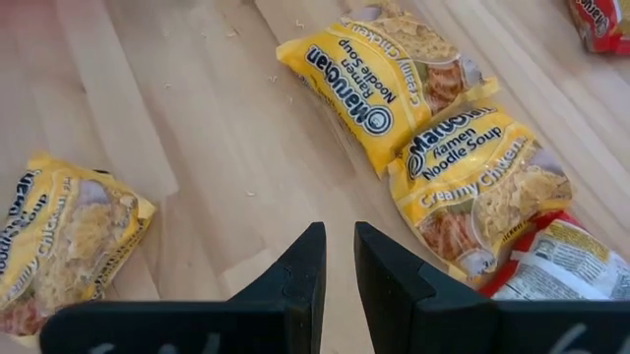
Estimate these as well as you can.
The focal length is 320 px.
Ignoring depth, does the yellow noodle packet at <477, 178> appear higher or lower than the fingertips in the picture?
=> The yellow noodle packet at <477, 178> is higher in the picture.
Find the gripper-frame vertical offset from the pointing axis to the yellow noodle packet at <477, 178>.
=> The gripper should go 2.2 centimeters down.
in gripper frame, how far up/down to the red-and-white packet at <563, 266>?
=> Move 7.3 centimeters down.
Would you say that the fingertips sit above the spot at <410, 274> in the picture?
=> Yes.
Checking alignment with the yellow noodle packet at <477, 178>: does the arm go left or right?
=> From what I can see, right.
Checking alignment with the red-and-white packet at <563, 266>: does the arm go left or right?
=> From what I can see, right.
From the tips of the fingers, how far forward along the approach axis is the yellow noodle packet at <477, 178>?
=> 11.5 centimeters in the pointing direction.
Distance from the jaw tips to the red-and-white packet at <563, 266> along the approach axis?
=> Something like 8.3 centimeters.
